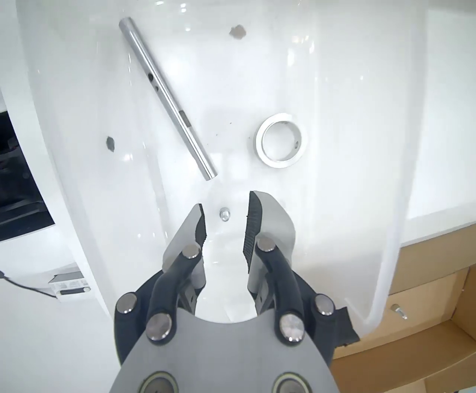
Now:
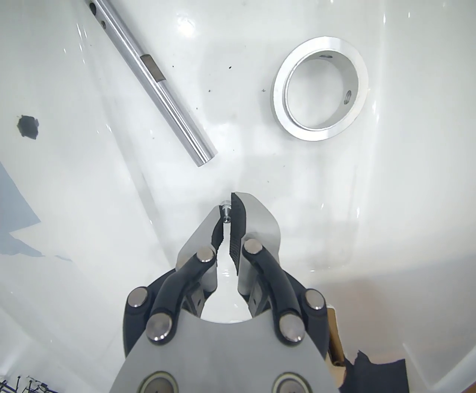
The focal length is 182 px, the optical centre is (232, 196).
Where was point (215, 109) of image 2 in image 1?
[219, 146]
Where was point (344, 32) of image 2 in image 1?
[294, 110]
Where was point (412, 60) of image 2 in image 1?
[331, 126]
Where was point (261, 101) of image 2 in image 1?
[248, 143]
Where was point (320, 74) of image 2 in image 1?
[281, 131]
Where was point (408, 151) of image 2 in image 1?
[333, 177]
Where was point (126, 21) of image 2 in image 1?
[170, 89]
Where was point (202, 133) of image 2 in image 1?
[209, 160]
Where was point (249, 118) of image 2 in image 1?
[240, 153]
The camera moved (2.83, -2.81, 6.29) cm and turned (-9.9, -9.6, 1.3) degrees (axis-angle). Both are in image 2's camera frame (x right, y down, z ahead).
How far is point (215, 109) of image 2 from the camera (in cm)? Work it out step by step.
In image 1: (219, 146)
Lens distortion: small
Without the rotation = (219, 146) rotated by (9.9, 9.6, -1.3) degrees = (248, 110)
Shift in x = 248 - 215 = 33 px
Pixels from centre = 248 - 232 = 16 px
Depth = (focal length * move right - pixels from centre * move ahead) / shift = (182 * 2.83 - 16 * 6.29) / 33 = (515.06 - 100.64) / 33 = 414.42 / 33 = 12.6 cm
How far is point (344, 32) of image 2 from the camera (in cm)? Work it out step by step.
In image 1: (294, 110)
Lens distortion: too large to triangulate
Depth by eye: about 9.6 cm
